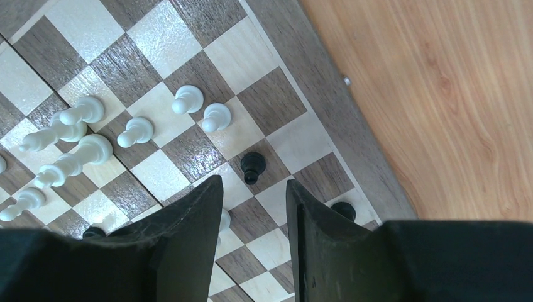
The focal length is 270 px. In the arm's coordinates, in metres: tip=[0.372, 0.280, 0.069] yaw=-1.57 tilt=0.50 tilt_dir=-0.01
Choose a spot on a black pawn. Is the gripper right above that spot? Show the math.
Black pawn: at (252, 162)
Going straight down, the gripper lands at: (253, 179)
Error right in the picture ≈ -0.001 m
Error up in the picture ≈ 0.004 m
Picture right, in the arm's axes = (cos(yaw), sin(yaw)) = (cos(-1.57), sin(-1.57)) = (0.001, -1.000)
Picture up, in the arm's axes = (-sin(yaw), cos(yaw)) = (1.000, 0.001)
Move = error right · picture right + error up · picture up = -0.001 · (0.001, -1.000) + 0.004 · (1.000, 0.001) = (0.004, 0.001) m
Goal = tip + move = (0.372, 0.280) + (0.004, 0.001) = (0.376, 0.281) m
Length of the move = √(0.004² + 0.001²) = 0.004 m
Lined up (within 0.02 m)? 0.004 < 0.02, so yes
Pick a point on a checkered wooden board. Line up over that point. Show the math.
Checkered wooden board: at (119, 50)
Going straight down, the gripper lands at: (253, 179)
Error right in the picture ≈ -0.073 m
Error up in the picture ≈ 0.069 m
Picture right, in the arm's axes = (cos(yaw), sin(yaw)) = (cos(-1.57), sin(-1.57)) = (0.001, -1.000)
Picture up, in the arm's axes = (-sin(yaw), cos(yaw)) = (1.000, 0.001)
Move = error right · picture right + error up · picture up = -0.073 · (0.001, -1.000) + 0.069 · (1.000, 0.001) = (0.069, 0.073) m
Goal = tip + move = (0.372, 0.280) + (0.069, 0.073) = (0.441, 0.353) m
Length of the move = √(0.069² + 0.073²) = 0.100 m
Lined up before the move (within 0.02 m)? 0.100 ≥ 0.02, so no
